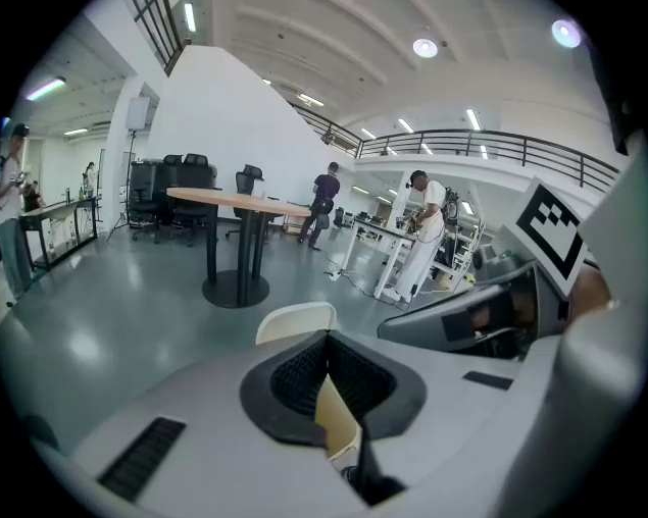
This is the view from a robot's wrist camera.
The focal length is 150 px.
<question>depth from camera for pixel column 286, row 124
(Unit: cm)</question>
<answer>242.2 centimetres</answer>
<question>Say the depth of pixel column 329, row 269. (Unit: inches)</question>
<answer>80.9 inches</answer>
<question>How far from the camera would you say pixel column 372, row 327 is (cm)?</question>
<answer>120.1 centimetres</answer>
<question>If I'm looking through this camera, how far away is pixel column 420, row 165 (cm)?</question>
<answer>298.0 centimetres</answer>
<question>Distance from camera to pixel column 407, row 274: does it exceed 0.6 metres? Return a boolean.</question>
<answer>True</answer>
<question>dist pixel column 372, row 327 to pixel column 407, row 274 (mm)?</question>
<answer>746 millimetres</answer>
